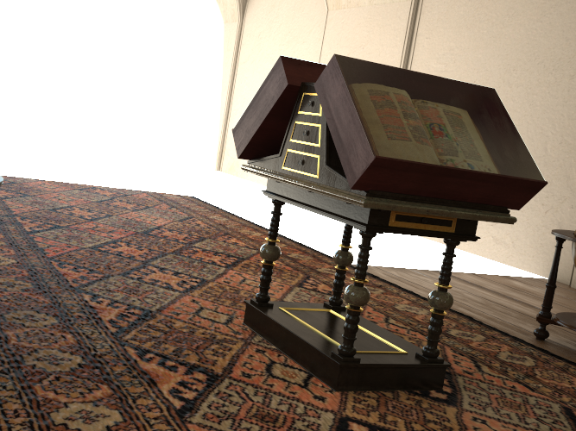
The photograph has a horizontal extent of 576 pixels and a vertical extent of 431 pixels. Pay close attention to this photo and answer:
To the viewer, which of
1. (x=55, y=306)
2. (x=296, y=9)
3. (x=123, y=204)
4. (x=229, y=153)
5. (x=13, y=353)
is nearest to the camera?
(x=13, y=353)

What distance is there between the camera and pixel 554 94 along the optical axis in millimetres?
11133

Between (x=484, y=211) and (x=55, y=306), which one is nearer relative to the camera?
(x=484, y=211)

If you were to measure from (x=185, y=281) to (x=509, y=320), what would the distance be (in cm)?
321

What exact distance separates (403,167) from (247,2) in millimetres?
17670

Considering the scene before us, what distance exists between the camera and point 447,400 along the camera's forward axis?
471 centimetres

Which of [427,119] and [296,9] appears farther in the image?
[296,9]

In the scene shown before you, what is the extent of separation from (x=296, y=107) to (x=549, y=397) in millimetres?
2543

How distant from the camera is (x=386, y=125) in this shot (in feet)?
14.0

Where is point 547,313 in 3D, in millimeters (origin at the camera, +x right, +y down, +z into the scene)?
(2298, 866, 6917)

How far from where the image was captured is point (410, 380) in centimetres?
477

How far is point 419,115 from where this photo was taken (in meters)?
4.47

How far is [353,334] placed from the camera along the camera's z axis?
456 cm

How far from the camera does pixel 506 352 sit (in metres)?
6.18

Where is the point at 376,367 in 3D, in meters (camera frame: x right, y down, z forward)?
(0.52, 0.91, 4.63)

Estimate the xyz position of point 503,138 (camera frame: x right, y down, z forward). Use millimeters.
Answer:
(1308, -472, 4726)

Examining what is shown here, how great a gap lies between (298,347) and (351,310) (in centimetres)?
58

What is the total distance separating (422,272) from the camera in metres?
9.59

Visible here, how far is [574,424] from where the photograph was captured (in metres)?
4.71

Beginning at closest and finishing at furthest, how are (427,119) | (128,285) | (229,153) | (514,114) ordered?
(427,119), (128,285), (514,114), (229,153)

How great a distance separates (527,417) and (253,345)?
1765 mm

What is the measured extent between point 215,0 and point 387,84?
18.5 m
